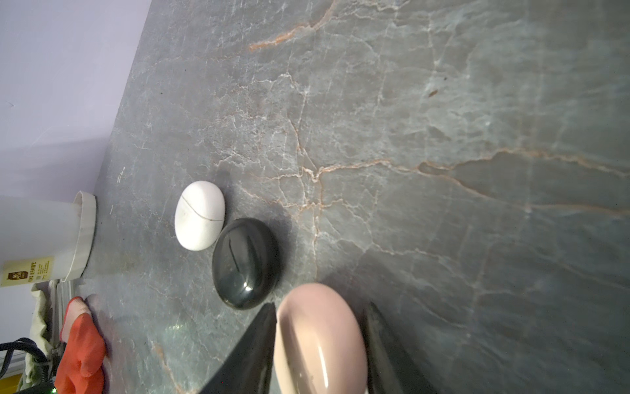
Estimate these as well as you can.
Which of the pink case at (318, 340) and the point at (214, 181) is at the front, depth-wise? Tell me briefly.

The pink case at (318, 340) is nearer the lens.

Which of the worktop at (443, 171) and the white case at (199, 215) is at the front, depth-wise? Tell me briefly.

The worktop is nearer the lens.

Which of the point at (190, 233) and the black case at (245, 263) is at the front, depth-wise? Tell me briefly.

The black case at (245, 263) is nearer the lens.

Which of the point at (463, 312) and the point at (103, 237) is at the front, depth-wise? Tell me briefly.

The point at (463, 312) is nearer the lens.

